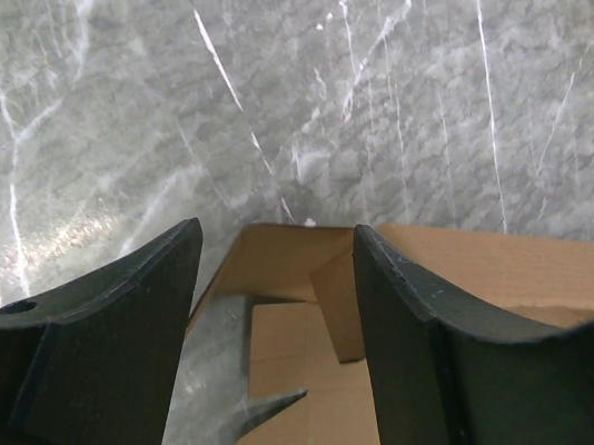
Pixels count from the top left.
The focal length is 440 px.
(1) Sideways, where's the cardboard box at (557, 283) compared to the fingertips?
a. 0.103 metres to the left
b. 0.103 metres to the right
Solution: b
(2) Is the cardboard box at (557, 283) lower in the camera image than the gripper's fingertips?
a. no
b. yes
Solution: b
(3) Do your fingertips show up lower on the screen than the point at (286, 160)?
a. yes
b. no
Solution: a
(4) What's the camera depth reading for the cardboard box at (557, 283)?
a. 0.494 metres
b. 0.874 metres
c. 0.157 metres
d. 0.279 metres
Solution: c
